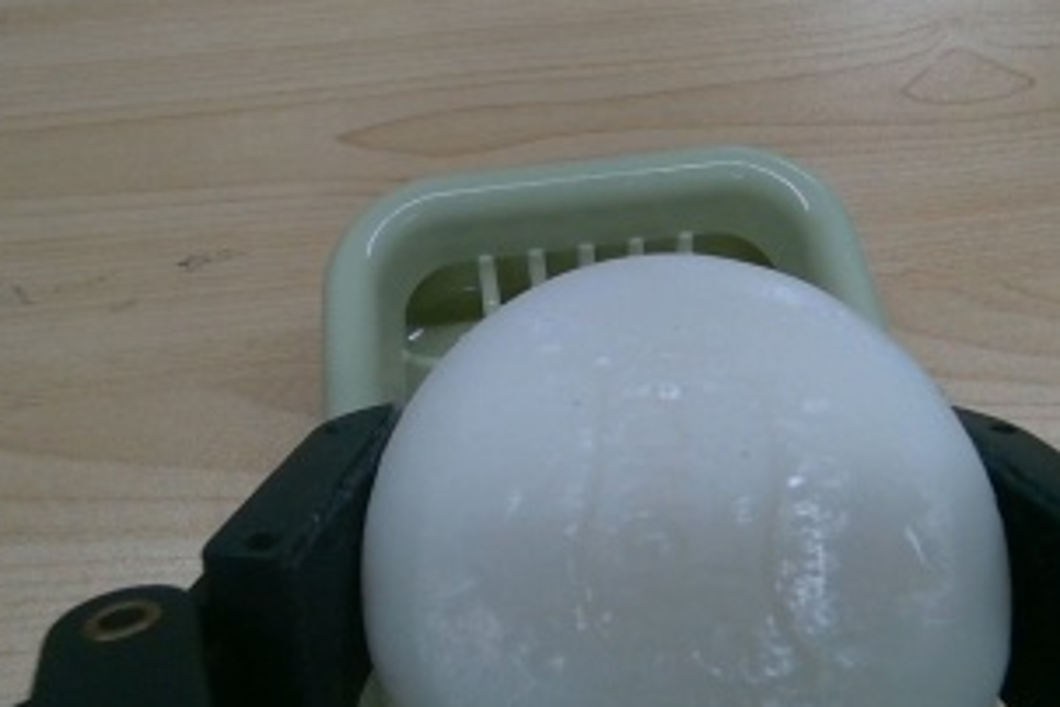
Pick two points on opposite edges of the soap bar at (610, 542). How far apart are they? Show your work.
Actual span ≈ 6.1 cm
Endpoints: (365, 542), (1002, 542)
Span in pixels = 1002 − 365 = 637 px
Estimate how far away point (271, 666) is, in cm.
6.7
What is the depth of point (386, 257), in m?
0.120
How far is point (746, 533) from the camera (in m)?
0.066
